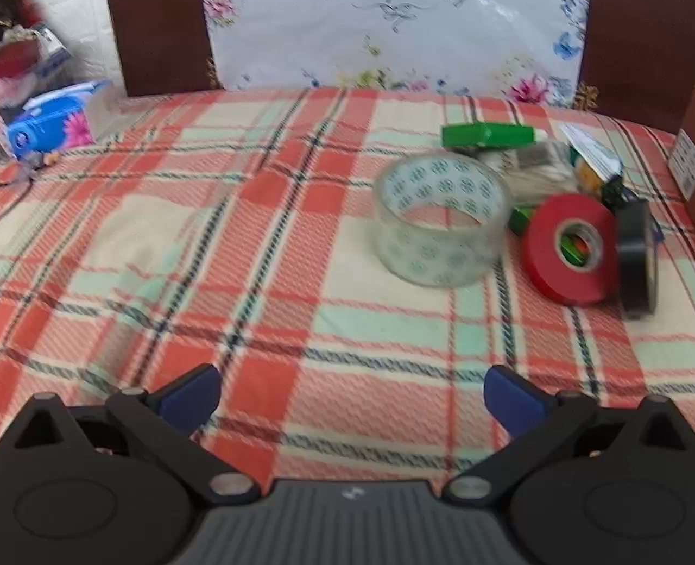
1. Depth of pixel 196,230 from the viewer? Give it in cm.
Approximately 27.9 cm.
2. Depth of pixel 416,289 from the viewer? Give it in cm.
Approximately 24.3 cm.
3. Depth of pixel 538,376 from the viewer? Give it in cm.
Approximately 19.7 cm.
